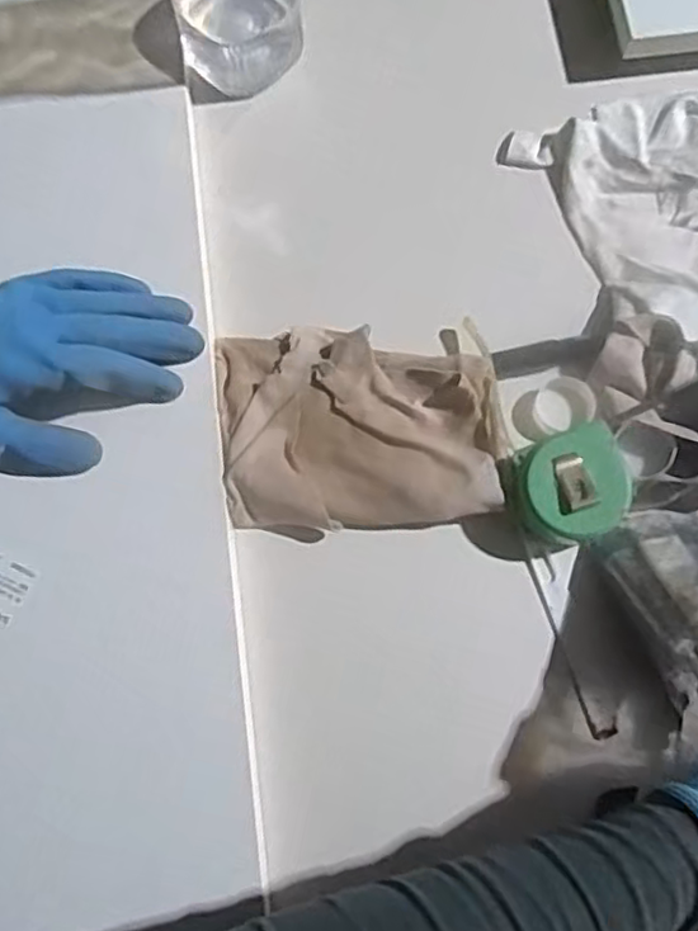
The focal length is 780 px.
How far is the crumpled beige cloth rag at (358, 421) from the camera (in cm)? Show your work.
Opposite edges: (221, 433), (502, 433)
True size: about 17.2 cm
Size in the image = 502 - 221 = 281 px
Depth = focal length * true size / size in the image = 780 * 17.2 / 281 = 47.7 cm
